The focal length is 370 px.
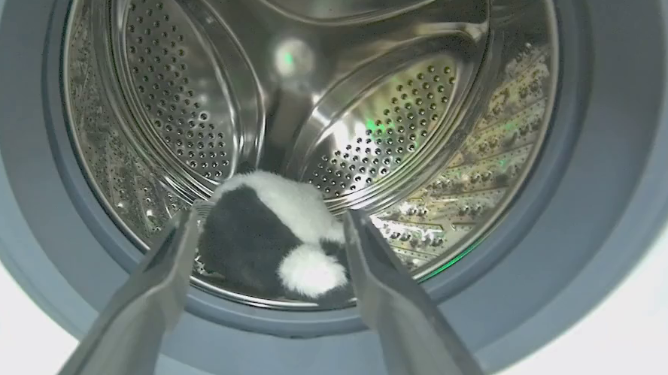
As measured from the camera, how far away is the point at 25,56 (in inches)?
6.05

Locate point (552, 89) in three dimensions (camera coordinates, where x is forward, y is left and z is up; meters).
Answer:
(0.234, -0.126, 0.057)

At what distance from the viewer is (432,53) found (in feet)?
1.727

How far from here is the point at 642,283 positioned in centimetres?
21.4

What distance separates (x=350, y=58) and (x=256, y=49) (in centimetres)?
12.8

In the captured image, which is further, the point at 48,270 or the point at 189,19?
the point at 189,19

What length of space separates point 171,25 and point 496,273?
45.0 cm

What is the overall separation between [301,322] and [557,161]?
0.684 feet

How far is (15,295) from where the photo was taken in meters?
0.176

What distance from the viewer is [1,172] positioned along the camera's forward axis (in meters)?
0.144

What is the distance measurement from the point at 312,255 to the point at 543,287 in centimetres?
17.2

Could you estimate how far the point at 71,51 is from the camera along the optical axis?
0.206 meters

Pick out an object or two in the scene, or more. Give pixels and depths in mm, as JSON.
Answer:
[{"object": "washing machine", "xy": [627, 358], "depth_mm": 239}, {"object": "black-and-white plush toy", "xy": [281, 243], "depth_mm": 359}]

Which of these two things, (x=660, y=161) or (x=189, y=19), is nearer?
(x=660, y=161)

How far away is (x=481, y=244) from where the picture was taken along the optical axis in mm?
273

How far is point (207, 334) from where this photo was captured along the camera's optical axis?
249 millimetres

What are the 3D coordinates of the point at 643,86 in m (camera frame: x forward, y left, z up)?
(0.171, -0.130, 0.043)

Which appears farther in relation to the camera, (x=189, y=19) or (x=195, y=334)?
(x=189, y=19)
